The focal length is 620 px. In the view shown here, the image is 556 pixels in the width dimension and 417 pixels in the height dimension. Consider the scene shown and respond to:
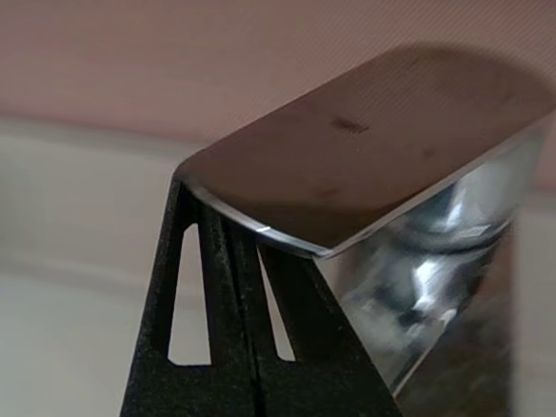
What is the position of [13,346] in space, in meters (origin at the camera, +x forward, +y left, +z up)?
(0.269, 0.123, -0.064)

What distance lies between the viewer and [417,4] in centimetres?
20.3

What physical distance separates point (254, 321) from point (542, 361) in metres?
0.229

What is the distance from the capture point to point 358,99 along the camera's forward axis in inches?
5.69

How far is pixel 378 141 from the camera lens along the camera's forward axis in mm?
130

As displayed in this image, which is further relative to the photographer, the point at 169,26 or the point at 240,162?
the point at 169,26

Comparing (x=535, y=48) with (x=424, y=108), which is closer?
(x=424, y=108)

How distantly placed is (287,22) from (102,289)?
6.23 inches

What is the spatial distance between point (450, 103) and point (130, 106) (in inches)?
5.61

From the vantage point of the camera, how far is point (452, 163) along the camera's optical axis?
0.126 m

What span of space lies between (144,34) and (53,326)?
0.144m

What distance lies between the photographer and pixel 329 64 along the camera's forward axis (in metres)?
0.221

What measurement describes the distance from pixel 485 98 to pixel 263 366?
9.6cm

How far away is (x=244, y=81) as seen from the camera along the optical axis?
0.231 meters

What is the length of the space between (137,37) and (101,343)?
5.46 inches

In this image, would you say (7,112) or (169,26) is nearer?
(169,26)

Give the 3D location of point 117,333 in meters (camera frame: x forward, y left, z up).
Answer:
(0.277, 0.075, -0.058)

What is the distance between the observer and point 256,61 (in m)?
0.225

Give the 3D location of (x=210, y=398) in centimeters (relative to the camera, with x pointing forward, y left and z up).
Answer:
(7.5, 0.9, -2.3)

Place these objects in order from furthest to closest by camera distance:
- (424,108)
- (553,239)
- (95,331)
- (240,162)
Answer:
1. (95,331)
2. (553,239)
3. (424,108)
4. (240,162)

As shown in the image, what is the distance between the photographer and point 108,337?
276 mm

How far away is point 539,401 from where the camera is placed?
0.270 metres

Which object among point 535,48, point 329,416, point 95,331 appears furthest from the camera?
point 95,331
